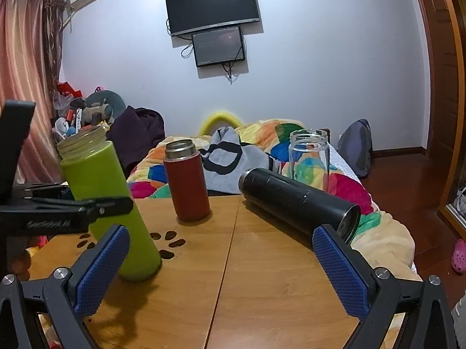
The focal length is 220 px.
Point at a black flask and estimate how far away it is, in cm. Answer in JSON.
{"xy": [298, 203], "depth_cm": 26.4}
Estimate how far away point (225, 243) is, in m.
0.29
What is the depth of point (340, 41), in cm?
142.9
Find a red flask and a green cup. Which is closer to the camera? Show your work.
Red flask: at (187, 182), depth ~ 33.6 cm
Green cup: at (98, 173), depth ~ 17.8 cm
Depths: 17.8 < 33.6
Answer: green cup
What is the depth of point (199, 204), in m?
0.35
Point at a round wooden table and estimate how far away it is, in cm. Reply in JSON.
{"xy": [259, 302], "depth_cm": 18.9}
